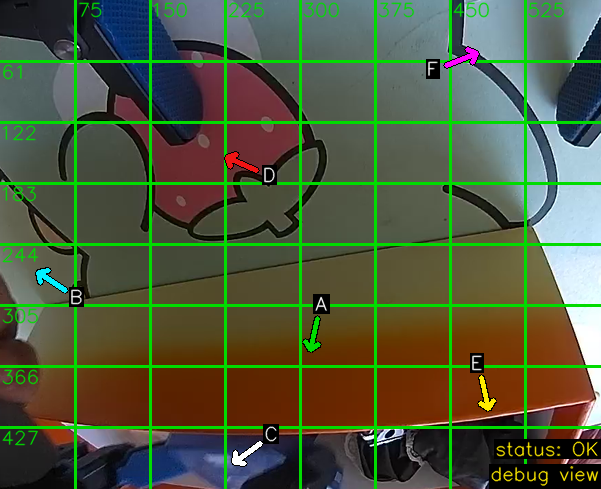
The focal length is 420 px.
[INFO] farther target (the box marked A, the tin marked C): the tin
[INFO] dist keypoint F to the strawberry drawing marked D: 7.9 centimetres
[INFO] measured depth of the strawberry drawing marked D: 13.0 centimetres
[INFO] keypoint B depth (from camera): 18.9 centimetres
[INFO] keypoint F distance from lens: 9.5 centimetres
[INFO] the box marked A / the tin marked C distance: 7.1 centimetres
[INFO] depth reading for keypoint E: 8.7 centimetres
